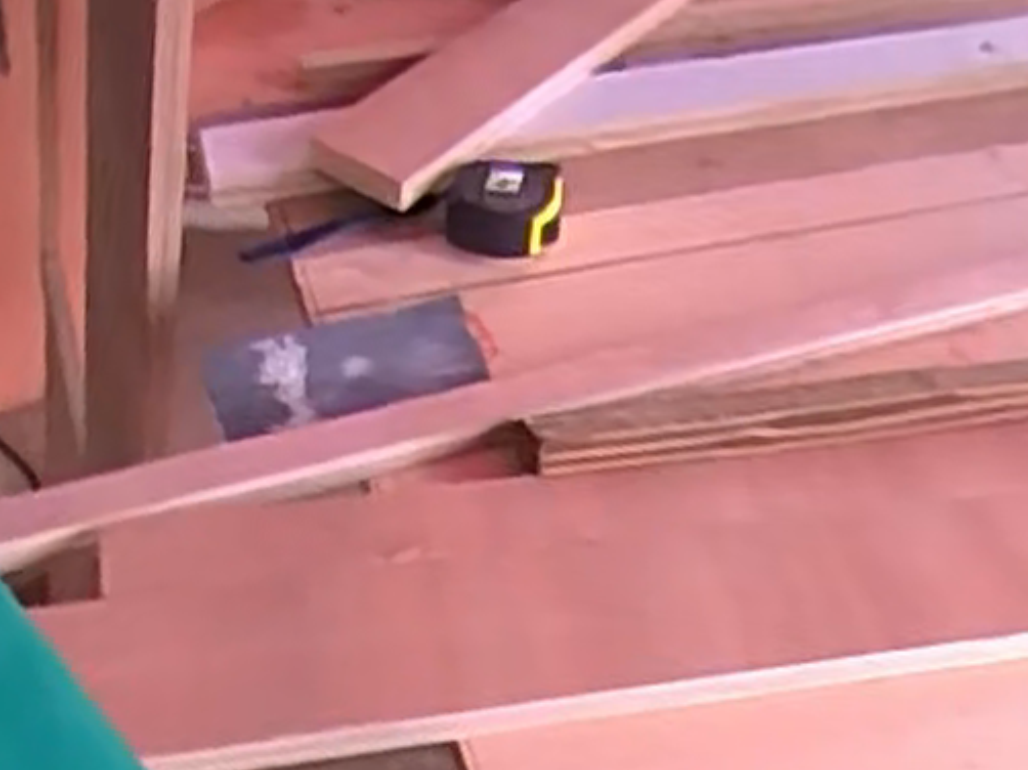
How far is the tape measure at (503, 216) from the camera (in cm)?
90.9
